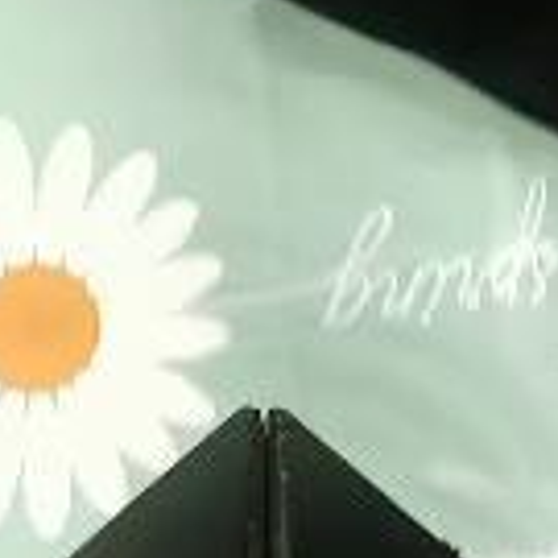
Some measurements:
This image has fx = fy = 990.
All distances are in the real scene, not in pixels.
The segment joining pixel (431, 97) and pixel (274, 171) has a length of 6.3 centimeters.
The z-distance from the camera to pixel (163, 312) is 30.7 centimeters.
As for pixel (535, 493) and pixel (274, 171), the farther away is pixel (535, 493).
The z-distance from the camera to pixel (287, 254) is 32.2 centimeters.
